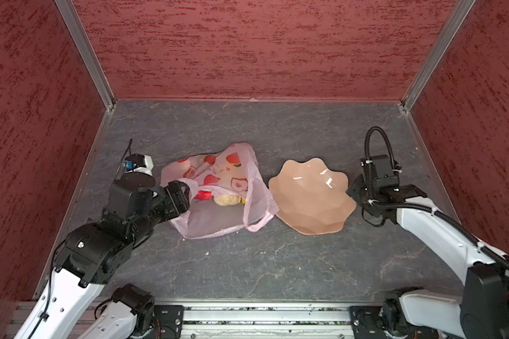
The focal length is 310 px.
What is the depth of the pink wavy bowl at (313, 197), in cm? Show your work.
Edge pixels: (302, 161), (324, 233)
Actual size ≈ 22.7 cm
Apparent size = √((324 - 302)² + (233 - 161)²) = 75 px
Distance = focal length × actual size / apparent size = 310 × 22.7 / 75 = 93.8 cm
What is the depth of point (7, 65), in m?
0.740
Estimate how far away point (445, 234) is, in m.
0.511
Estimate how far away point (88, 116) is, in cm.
112.6
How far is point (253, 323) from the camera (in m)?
0.767
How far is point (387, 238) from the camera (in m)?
0.897
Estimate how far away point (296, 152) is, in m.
1.089
